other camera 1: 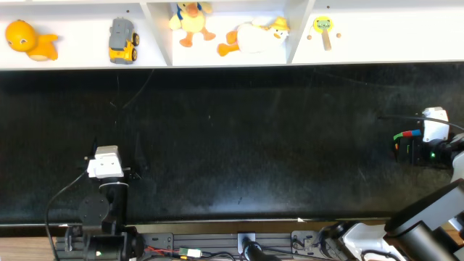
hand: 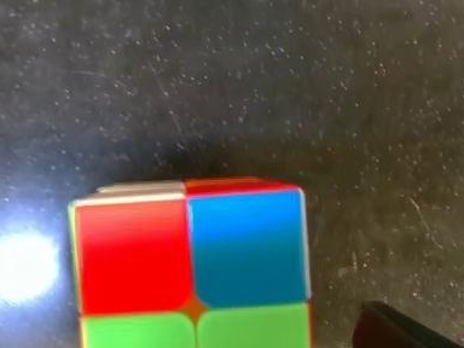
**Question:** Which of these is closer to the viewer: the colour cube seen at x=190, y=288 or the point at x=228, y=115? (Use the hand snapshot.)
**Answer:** The colour cube seen at x=190, y=288.

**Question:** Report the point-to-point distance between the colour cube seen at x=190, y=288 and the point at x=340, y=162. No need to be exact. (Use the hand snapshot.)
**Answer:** Around 0.08 m.

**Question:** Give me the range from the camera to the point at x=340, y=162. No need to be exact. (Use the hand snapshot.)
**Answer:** Around 0.14 m.

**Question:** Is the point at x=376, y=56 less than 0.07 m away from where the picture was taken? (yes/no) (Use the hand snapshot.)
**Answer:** No.

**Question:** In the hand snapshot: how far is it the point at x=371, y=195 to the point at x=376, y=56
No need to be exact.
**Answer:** Around 0.05 m.

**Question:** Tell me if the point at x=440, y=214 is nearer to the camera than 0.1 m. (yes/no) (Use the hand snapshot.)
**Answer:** No.

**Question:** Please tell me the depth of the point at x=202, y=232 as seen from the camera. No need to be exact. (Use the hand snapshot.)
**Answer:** Around 0.08 m.

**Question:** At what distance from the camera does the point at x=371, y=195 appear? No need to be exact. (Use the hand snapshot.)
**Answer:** Around 0.14 m.

